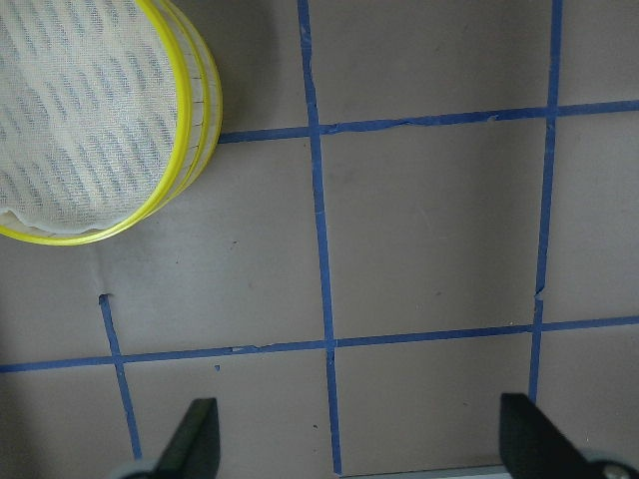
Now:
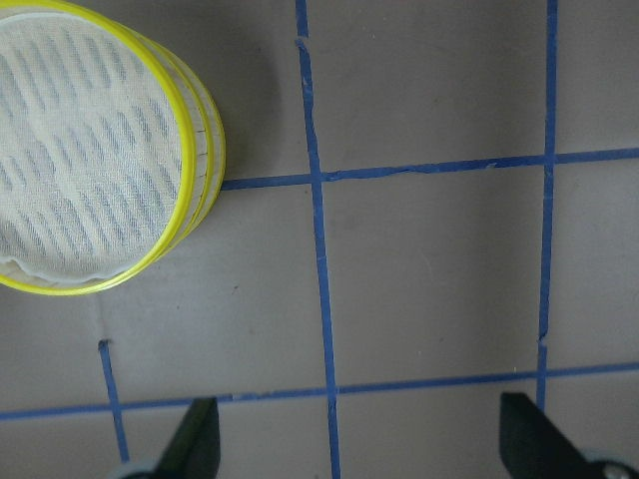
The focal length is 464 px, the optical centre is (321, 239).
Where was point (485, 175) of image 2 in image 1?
[486, 127]
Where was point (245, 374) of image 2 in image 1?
[244, 328]
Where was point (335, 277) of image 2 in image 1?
[334, 232]
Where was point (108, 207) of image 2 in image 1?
[104, 157]
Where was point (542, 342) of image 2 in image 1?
[539, 297]
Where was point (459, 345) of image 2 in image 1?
[456, 300]
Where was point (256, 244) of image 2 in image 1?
[254, 199]
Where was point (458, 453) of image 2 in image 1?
[453, 404]
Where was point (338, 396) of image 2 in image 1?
[337, 349]
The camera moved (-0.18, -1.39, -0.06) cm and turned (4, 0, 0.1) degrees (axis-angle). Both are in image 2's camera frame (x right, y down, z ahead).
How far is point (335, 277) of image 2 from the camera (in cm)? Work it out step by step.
In image 1: (334, 232)
Lens distortion: small
Without the rotation = (334, 232) rotated by (-4, 0, -0.1) degrees = (334, 264)
Parallax in y = 264 − 277 = -13 px
Pixels from centre = 264 − 239 = 25 px
Depth = (focal length × move down − pixels from centre × move ahead) / parallax = (464 × (-1.39) − 25 × (-0.06)) / (-13) = (-644.96 − (-1.5)) / (-13) = -643.46 / (-13) = 49.5 cm
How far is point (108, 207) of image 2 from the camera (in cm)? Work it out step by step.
In image 1: (104, 157)
Lens distortion: small
Without the rotation = (104, 157) rotated by (-4, 0, -0.1) degrees = (106, 190)
Parallax in y = 190 − 207 = -17 px
Pixels from centre = 190 − 239 = -49 px
Depth = (focal length × move down − pixels from centre × move ahead) / parallax = (464 × (-1.39) − (-49) × (-0.06)) / (-17) = (-644.96 − 2.94) / (-17) = -647.9 / (-17) = 38.1 cm
